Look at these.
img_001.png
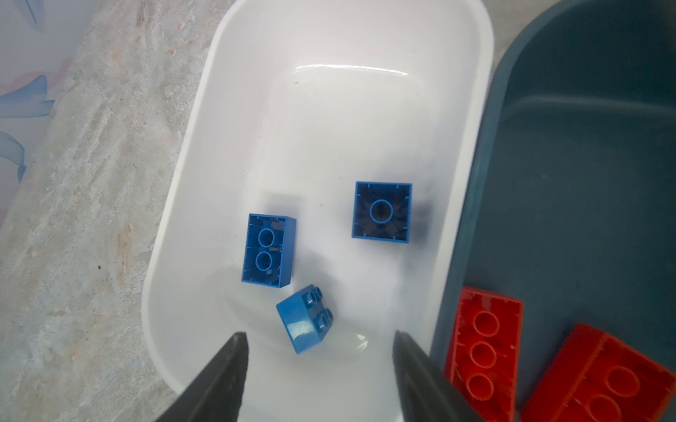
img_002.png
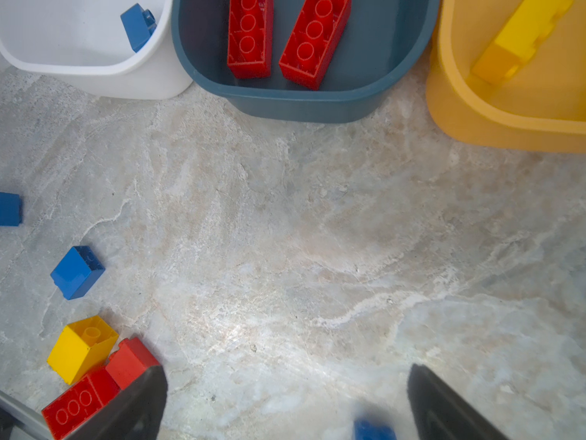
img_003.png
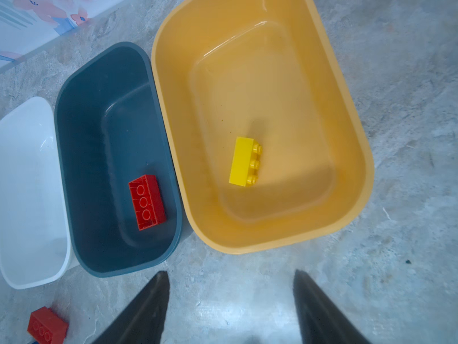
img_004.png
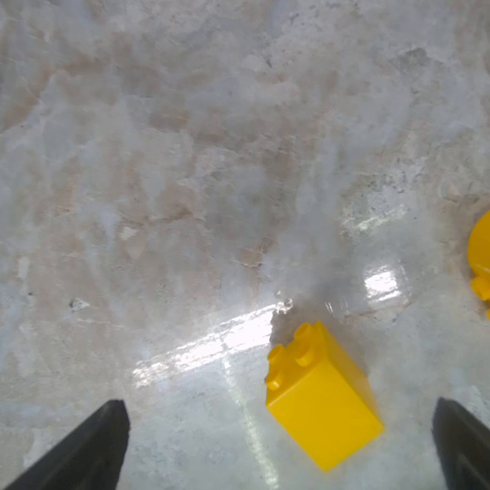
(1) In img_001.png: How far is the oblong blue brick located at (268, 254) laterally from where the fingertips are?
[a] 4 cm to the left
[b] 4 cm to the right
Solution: a
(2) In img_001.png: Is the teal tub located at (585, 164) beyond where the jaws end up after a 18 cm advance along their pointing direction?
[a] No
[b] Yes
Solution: a
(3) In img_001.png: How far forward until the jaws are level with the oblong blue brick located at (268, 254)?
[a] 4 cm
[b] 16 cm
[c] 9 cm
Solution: c
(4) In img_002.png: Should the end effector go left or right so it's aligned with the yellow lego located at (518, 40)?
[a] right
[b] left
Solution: a
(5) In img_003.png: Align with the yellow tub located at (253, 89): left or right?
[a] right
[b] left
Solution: a
